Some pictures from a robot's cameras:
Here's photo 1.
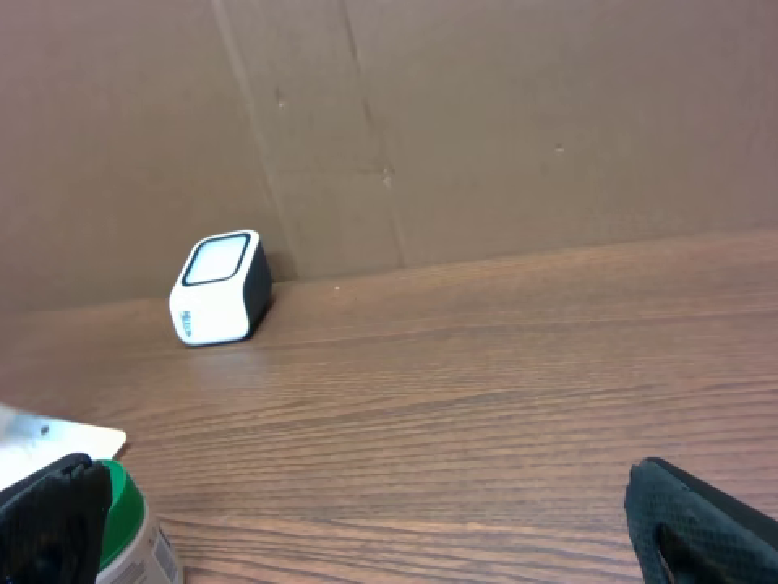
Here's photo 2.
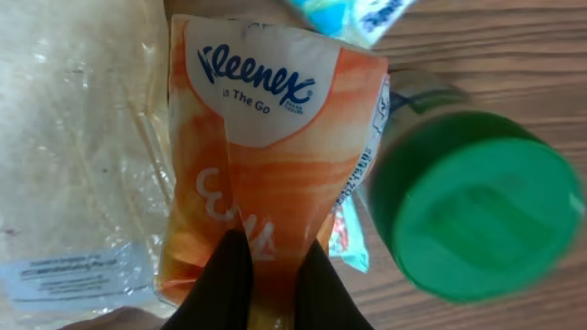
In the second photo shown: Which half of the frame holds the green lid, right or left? right
